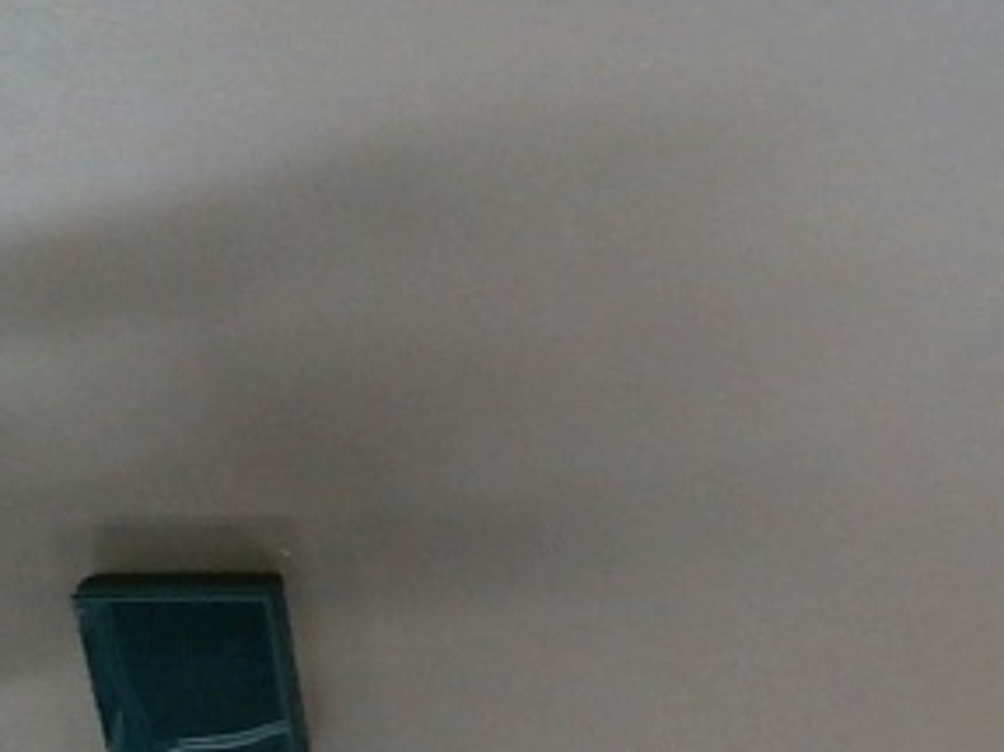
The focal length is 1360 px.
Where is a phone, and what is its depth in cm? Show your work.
Position in the image: (190, 683)
Opposite edges: (92, 689), (298, 680)
Span in the image = √((298 − 92)² + (689 − 680)²) = 206 px
Physical span ≈ 7.5 cm
Distance = focal length × physical span / span in the image = 1360 × 7.5 / 206 = 49.5 cm
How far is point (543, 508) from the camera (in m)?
0.46
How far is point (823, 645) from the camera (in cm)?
46.5
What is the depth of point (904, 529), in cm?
44.6
